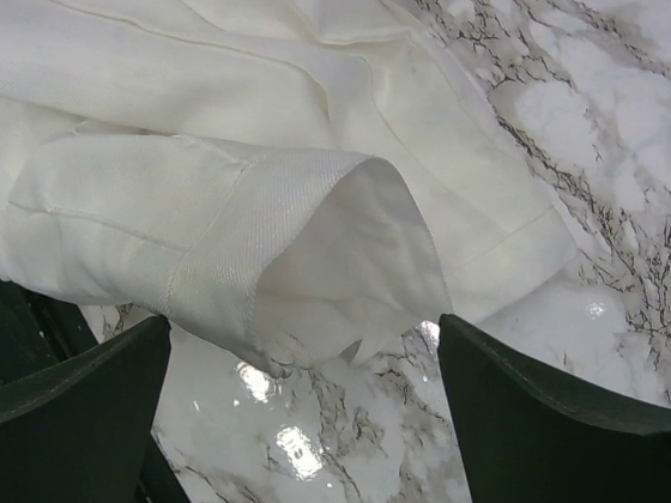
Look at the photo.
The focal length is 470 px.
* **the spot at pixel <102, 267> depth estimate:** 15 centimetres.
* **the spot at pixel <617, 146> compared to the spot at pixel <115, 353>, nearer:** The spot at pixel <115, 353>.
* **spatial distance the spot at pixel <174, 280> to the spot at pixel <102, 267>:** 3 centimetres.
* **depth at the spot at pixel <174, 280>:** 14 centimetres.
